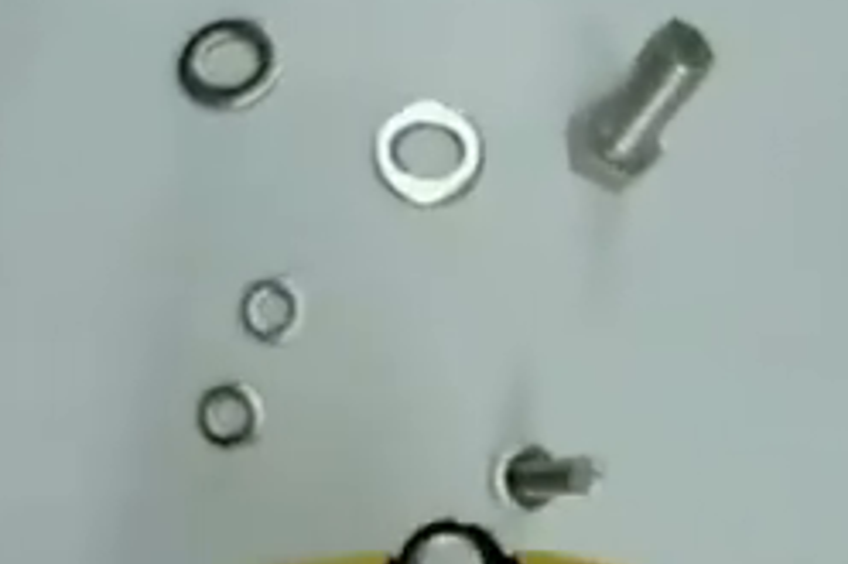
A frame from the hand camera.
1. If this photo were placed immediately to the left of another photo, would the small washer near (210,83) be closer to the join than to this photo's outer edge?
No.
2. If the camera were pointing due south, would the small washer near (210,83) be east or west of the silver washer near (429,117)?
East.
